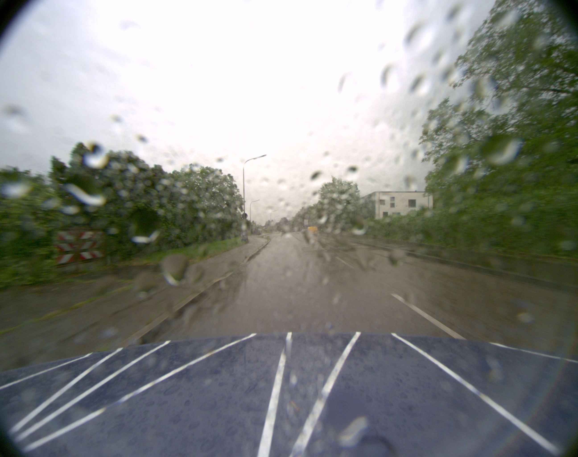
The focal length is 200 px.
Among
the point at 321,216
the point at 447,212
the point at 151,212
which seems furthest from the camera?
the point at 321,216

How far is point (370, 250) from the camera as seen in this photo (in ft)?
49.1

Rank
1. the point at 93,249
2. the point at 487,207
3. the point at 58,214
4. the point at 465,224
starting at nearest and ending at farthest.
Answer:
1. the point at 58,214
2. the point at 93,249
3. the point at 487,207
4. the point at 465,224

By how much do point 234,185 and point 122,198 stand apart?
26468 millimetres

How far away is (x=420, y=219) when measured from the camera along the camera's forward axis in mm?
15730

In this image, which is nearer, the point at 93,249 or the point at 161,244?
the point at 93,249

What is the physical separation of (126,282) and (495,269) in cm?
1449

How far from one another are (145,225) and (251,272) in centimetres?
595

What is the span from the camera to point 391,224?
70.9 ft

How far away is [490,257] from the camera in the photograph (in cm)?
919

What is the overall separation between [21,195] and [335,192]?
173ft

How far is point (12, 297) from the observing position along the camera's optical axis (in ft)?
16.2

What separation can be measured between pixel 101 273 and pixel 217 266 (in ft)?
13.2

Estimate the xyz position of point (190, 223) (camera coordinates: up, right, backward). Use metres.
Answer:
(0.57, -7.60, -15.42)

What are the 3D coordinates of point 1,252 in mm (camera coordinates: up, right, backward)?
(-526, -7011, -4929)

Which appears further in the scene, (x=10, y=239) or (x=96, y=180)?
(x=96, y=180)

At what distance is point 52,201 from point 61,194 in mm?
3357

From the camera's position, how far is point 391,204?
5062cm

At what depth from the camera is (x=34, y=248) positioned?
5.18 metres

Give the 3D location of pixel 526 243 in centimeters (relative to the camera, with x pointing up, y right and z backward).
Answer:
(-49, 923, -791)

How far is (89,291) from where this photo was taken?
5184 mm

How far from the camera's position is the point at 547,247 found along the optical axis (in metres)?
7.17

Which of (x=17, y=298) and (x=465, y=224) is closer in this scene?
(x=17, y=298)
